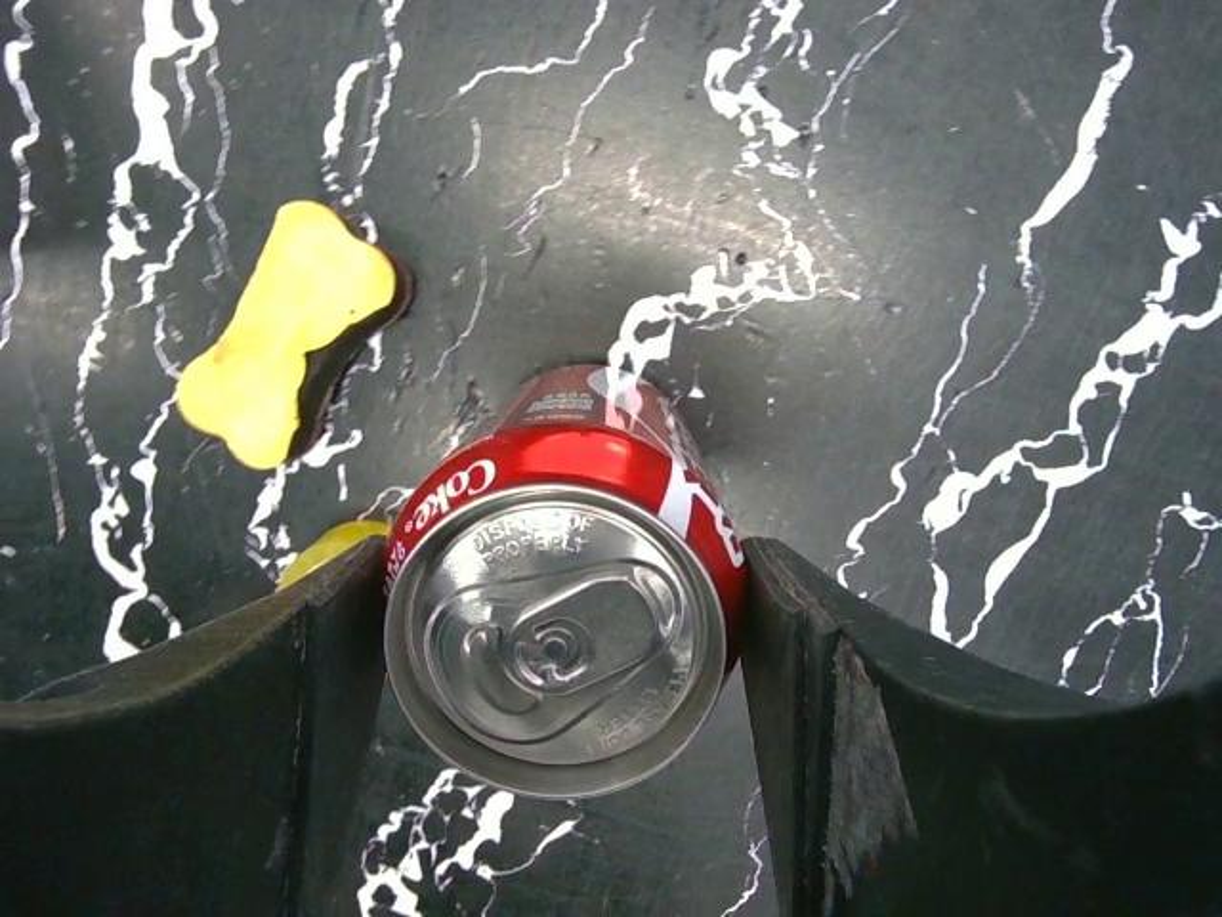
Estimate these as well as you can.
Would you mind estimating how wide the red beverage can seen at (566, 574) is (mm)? About 62 mm.
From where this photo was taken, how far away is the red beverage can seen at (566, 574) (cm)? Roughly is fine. The depth is 11 cm.
